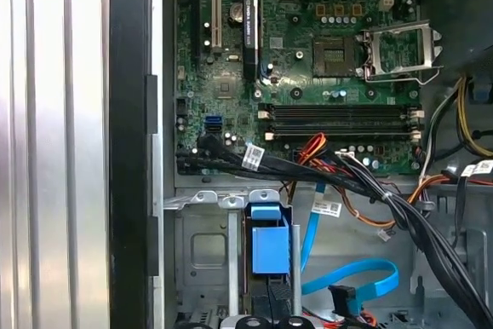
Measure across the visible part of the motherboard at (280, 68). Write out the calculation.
True span: about 23.7 cm
Opposite edges: (176, 68), (425, 68)
Span in the image = 425 - 176 = 249 px
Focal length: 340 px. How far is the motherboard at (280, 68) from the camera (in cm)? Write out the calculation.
Distance = focal length * true span / span in the image = 340 * 23.7 / 249 = 32.4 cm
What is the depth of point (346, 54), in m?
0.336
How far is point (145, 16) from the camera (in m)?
0.178
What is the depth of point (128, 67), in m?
0.177
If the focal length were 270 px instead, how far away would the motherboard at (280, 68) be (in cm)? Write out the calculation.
Distance = focal length * true span / span in the image = 270 * 23.7 / 249 = 25.7 cm
